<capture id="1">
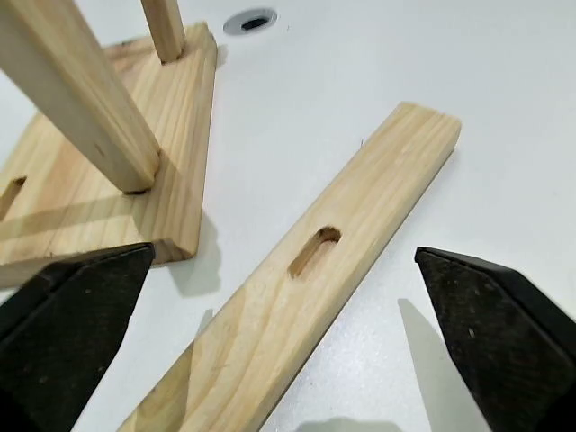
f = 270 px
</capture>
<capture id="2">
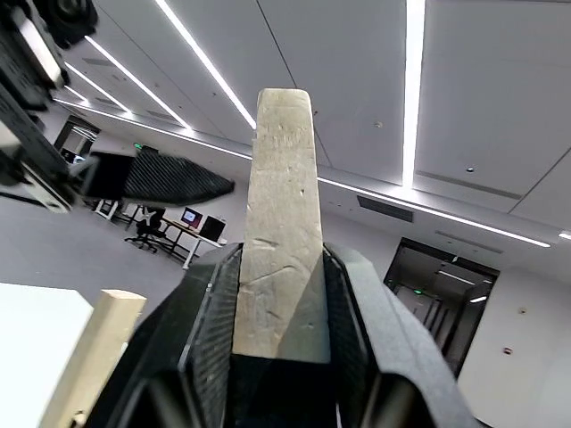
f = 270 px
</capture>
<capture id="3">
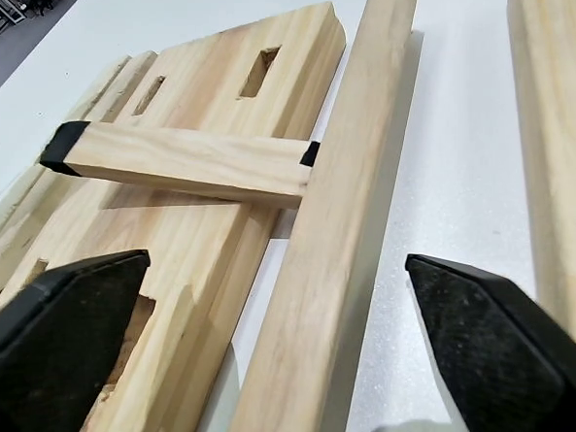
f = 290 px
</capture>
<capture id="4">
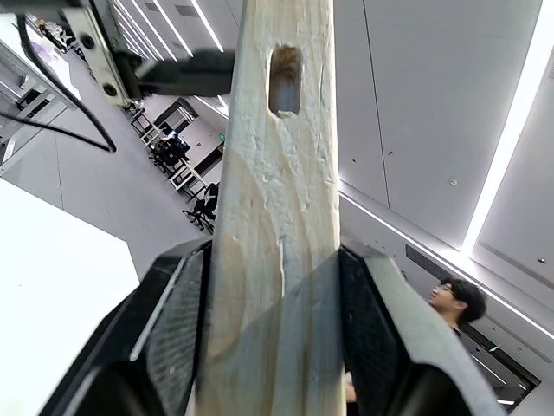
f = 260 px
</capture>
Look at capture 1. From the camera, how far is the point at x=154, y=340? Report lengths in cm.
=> 12.9cm
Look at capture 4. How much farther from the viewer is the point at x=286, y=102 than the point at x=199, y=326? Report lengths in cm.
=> 2.0cm
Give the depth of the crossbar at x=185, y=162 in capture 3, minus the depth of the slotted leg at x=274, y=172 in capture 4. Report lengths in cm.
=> 4.2cm
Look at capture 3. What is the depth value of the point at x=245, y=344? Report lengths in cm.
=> 11.2cm
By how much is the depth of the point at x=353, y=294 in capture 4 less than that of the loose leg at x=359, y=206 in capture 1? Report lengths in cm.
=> 5.9cm
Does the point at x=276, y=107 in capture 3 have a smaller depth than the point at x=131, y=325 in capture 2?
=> yes
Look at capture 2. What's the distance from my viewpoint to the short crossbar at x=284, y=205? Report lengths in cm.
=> 10.3cm
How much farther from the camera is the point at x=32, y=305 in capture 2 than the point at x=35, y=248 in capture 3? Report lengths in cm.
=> 37.5cm
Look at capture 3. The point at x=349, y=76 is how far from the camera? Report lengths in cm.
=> 12.7cm
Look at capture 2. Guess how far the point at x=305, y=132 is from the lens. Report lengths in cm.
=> 12.1cm
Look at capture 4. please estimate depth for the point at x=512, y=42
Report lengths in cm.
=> 131.4cm
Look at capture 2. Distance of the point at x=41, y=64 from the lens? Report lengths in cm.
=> 12.6cm
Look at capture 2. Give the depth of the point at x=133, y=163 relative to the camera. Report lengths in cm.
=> 15.5cm
